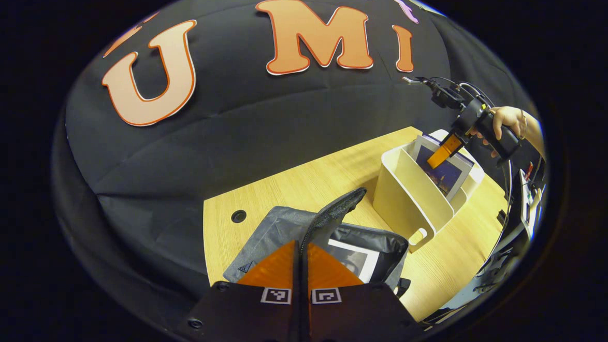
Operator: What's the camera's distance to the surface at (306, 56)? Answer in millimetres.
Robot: 348
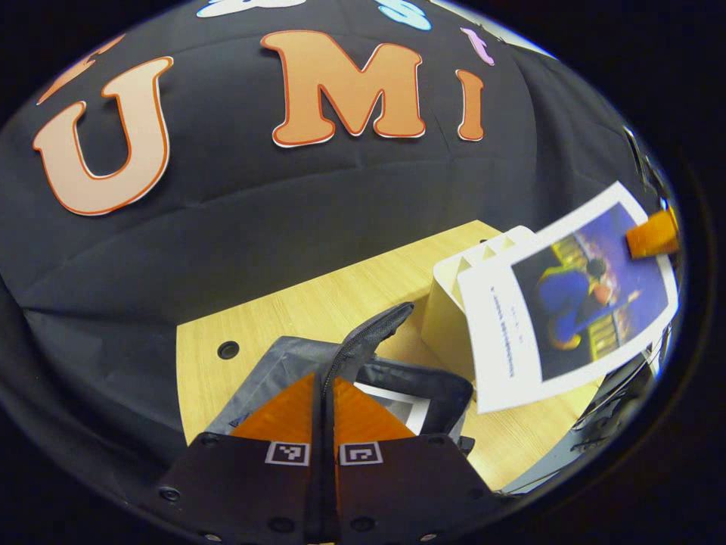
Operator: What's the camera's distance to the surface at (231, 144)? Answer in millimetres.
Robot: 302
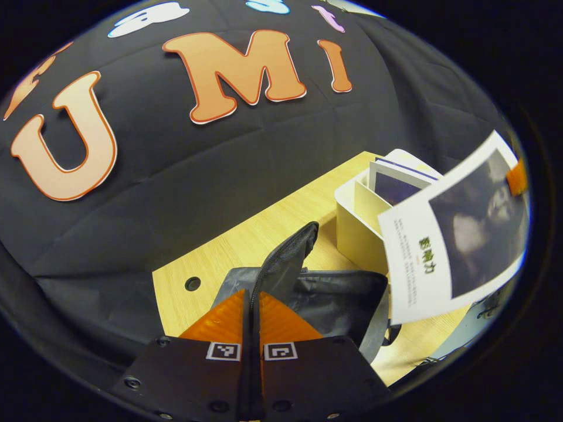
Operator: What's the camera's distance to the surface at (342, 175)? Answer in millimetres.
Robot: 763
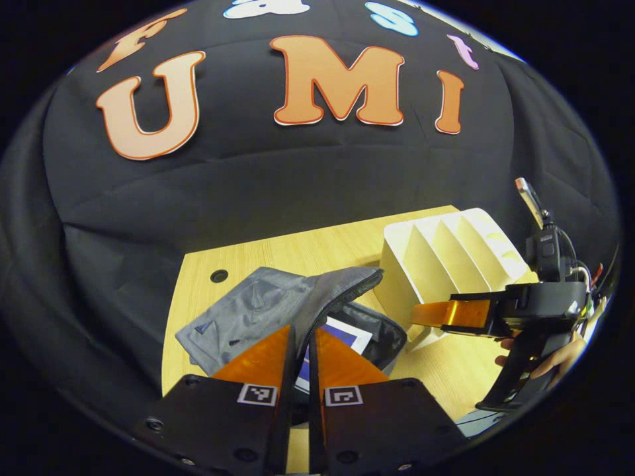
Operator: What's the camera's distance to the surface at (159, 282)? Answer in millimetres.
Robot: 639
